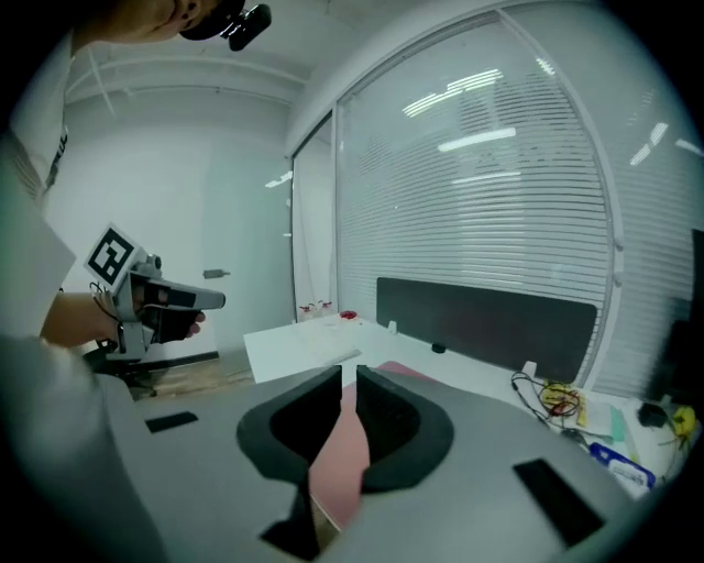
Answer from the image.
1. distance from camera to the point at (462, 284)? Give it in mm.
About 502 mm.
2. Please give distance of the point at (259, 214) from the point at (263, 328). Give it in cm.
About 109.6 cm apart.
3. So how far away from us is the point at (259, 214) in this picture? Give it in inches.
Somewhere near 54.6 in.
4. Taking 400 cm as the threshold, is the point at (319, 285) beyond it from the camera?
No.
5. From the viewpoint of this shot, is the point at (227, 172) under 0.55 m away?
No.
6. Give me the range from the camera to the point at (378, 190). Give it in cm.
It's 73.4 cm away.
